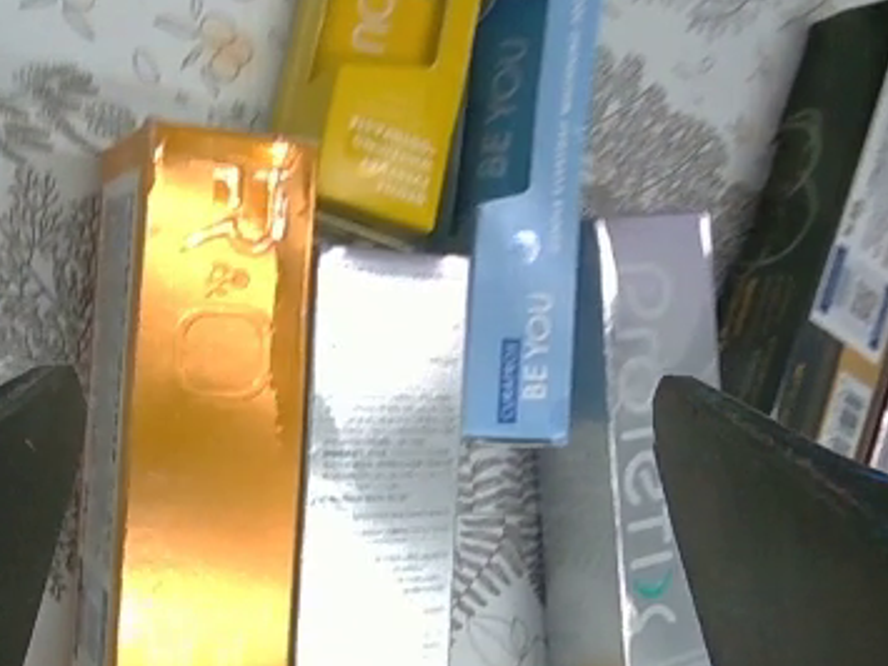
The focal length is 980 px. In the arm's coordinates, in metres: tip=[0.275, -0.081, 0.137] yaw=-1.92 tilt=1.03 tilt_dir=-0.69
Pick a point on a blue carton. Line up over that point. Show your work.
Blue carton: pixel (519, 186)
Going straight down, the gripper lands at: (205, 376)
Error right in the picture ≈ 0.088 m
Error up in the picture ≈ 0.049 m
Picture right, in the arm's axes = (cos(yaw), sin(yaw)) = (cos(-1.92), sin(-1.92)) = (-0.342, -0.940)
Picture up, in the arm's axes = (-sin(yaw), cos(yaw)) = (0.940, -0.342)
Move = error right · picture right + error up · picture up = 0.088 · (-0.342, -0.940) + 0.049 · (0.940, -0.342) = (0.016, -0.099) m
Goal = tip + move = (0.275, -0.081) + (0.016, -0.099) = (0.291, -0.180) m
Length of the move = √(0.016² + (-0.099)²) = 0.100 m
Lined up before moving (within 0.02 m)? 0.100 ≥ 0.02, so no
